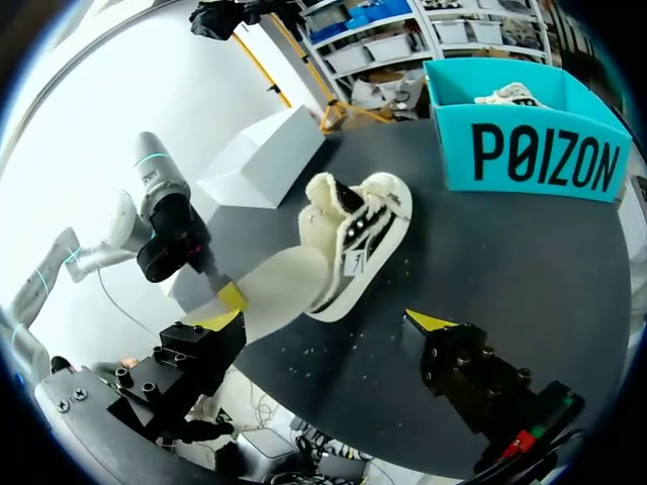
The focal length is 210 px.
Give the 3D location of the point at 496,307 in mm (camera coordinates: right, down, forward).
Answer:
(208, 82, 189)

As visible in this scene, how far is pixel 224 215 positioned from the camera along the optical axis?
27.09 inches

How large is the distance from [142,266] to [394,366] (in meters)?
0.341

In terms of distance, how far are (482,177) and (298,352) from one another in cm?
38.9

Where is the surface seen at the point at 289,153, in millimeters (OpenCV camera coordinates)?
(-96, -232, 531)

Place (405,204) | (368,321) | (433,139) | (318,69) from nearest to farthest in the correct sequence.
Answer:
(368,321) < (405,204) < (433,139) < (318,69)

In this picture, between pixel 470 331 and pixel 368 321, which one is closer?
pixel 470 331

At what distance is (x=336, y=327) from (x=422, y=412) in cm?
17.0

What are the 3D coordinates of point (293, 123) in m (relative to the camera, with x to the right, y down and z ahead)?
(-0.087, -0.318, 0.518)

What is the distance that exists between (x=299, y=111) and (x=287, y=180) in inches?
8.21

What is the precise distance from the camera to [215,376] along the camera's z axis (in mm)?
67

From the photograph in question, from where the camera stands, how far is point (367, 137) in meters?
0.517

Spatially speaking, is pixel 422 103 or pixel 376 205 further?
pixel 422 103

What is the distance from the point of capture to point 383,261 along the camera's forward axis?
0.300 meters

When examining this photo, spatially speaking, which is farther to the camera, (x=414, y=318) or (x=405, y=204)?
(x=405, y=204)

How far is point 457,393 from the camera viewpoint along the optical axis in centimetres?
4.6

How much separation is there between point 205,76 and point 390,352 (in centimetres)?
206.2

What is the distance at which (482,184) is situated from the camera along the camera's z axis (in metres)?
0.264

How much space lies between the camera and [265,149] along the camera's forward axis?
18.61 inches

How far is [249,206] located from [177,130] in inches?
49.30

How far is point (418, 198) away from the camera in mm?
337

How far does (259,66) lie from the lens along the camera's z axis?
1087 millimetres

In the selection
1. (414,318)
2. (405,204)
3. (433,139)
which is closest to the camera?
(414,318)
